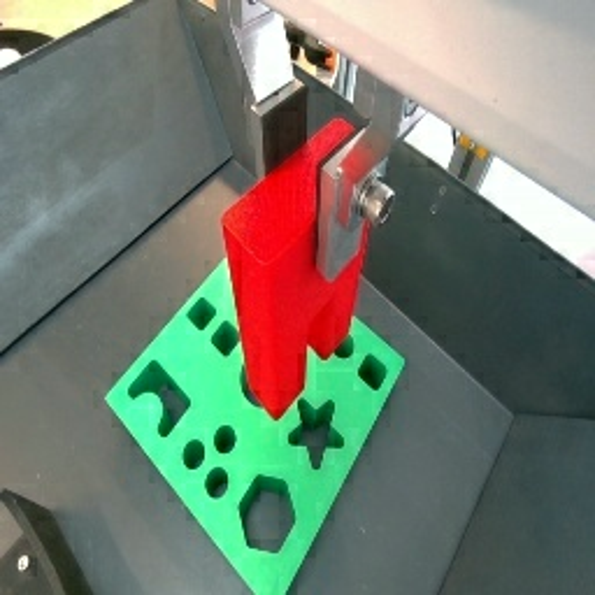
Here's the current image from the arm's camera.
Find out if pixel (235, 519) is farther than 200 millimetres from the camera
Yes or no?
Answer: Yes
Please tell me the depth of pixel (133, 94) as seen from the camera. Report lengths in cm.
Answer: 51.7 centimetres
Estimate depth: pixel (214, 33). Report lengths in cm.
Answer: 53.2 centimetres
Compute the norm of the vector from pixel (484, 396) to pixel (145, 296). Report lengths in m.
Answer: 0.444 metres
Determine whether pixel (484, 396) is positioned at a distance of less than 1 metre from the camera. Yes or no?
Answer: Yes
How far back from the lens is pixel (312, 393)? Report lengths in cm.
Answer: 38.2 centimetres
